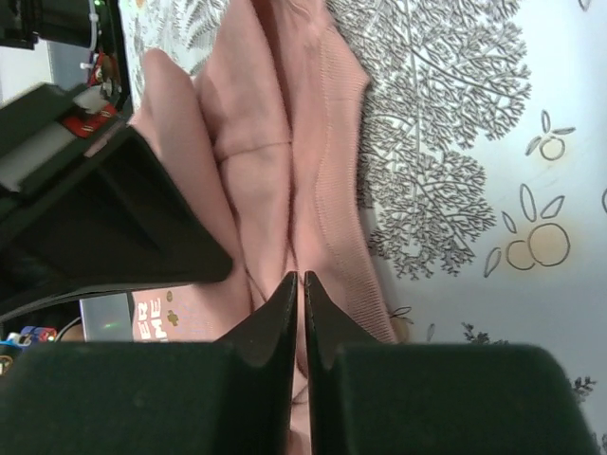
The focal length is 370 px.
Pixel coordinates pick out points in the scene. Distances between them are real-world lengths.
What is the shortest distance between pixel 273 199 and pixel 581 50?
0.117 meters

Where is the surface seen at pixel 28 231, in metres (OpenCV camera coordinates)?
(-0.088, 0.000, 0.118)

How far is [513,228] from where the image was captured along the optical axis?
102 mm

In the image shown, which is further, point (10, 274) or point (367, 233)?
point (367, 233)

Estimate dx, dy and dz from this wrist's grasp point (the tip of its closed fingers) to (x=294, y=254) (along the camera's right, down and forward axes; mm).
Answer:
(-3, -9, 22)

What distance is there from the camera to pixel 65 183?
11.8 cm

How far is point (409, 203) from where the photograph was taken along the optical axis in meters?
0.128

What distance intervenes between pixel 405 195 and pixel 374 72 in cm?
4.6

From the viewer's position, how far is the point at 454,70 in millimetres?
111

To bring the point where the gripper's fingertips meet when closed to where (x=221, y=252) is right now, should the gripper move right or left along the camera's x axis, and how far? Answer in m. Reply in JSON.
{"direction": "left", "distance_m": 0.038}

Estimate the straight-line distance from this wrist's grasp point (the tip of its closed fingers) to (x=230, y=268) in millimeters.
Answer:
48

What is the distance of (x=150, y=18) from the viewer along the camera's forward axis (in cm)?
30.4

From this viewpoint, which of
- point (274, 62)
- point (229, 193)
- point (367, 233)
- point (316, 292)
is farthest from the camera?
point (229, 193)

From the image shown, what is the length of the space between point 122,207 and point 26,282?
40mm

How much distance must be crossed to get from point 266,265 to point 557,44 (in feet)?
0.439

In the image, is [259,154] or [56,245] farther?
[259,154]

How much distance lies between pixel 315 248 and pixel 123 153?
8.6cm

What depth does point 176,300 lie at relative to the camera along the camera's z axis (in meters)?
0.234

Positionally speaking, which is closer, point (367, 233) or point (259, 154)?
point (367, 233)

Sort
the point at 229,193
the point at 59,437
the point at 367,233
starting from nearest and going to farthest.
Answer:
1. the point at 59,437
2. the point at 367,233
3. the point at 229,193

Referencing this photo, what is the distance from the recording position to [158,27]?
291 mm

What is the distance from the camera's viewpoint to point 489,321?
4.32 inches

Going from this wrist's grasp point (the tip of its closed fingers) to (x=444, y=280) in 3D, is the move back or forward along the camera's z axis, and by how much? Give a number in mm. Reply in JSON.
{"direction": "back", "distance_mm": 29}

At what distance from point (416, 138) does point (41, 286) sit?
0.127 m

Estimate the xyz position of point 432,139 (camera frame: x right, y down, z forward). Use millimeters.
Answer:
(41, -29, 119)

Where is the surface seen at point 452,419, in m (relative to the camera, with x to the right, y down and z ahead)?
(0.012, 0.015, 0.030)

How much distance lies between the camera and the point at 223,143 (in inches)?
7.40
